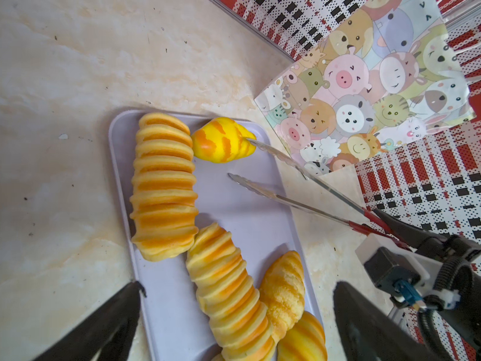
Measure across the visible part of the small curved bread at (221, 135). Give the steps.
Real size: about 5.9 cm
Opposite edges: (217, 118), (229, 161)
Size in pixels = sqrt((229 - 217)^2 + (161 - 118)^2) = 45 px
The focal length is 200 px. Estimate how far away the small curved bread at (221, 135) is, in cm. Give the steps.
Distance from the camera = focal length * real size / size in pixels = 200 * 5.9 / 45 = 26.2 cm
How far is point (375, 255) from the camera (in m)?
0.203
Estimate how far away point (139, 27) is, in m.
0.278
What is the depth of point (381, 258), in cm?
19.8
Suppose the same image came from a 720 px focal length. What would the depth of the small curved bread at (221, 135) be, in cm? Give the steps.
Distance from the camera = focal length * real size / size in pixels = 720 * 5.9 / 45 = 94.4 cm
